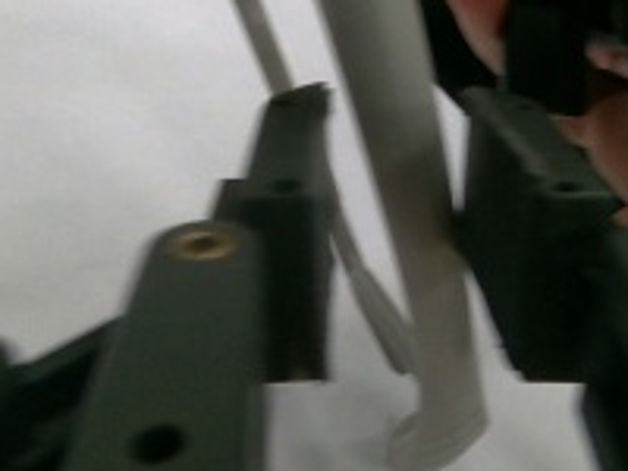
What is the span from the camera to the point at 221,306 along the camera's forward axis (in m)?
0.07

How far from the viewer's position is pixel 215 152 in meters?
0.27

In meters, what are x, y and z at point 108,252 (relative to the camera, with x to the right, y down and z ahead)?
(-0.061, 0.005, 0.208)

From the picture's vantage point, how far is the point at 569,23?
139mm

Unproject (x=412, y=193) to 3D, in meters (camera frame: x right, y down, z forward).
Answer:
(0.016, -0.007, 0.109)

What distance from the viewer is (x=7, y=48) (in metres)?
0.24

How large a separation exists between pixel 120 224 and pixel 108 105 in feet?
0.18

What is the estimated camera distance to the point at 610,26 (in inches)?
5.44

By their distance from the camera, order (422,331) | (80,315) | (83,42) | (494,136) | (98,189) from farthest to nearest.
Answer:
(83,42)
(98,189)
(80,315)
(422,331)
(494,136)

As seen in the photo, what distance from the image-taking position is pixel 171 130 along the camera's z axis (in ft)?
0.85

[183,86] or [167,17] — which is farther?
[167,17]

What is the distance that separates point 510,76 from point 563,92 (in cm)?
1.2

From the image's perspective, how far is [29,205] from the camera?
0.669ft

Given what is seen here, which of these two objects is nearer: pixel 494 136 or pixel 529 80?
pixel 494 136

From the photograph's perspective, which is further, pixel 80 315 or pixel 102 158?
pixel 102 158

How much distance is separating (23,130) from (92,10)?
0.08 m

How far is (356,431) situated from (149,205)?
99 millimetres

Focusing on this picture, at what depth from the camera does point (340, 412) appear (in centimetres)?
21.7

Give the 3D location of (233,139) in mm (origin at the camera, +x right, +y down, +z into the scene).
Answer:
(-32, -39, 276)

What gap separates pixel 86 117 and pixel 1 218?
0.06 meters

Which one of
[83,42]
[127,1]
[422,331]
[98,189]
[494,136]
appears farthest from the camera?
[127,1]

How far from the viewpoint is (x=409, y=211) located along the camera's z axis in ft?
0.36

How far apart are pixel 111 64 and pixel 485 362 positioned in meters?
0.19
